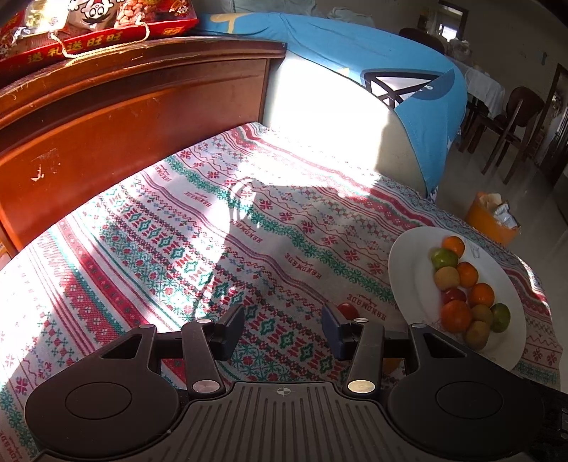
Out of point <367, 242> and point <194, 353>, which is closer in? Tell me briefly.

Between point <367, 242> and point <194, 353>, the lens is nearest to point <194, 353>.

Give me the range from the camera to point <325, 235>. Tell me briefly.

The camera is separated from point <325, 235> by 28.3 centimetres.

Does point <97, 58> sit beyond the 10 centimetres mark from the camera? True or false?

true

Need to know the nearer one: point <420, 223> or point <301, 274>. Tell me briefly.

Checking point <420, 223> against point <301, 274>, the one with less depth is point <301, 274>.

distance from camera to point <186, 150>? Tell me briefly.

The z-distance from the camera to point <186, 150> is 33.0 centimetres.

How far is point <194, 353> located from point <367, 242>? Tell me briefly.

The vector from point <194, 353> to point <367, 242> has a length of 24.7 centimetres.

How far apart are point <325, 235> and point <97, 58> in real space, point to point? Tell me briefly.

The 3D distance between point <325, 235> and point <97, 58> comes to 29.9 centimetres.

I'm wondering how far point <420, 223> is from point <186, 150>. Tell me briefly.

The actual distance between point <186, 150> and point <420, 223> is close to 33.2 centimetres.

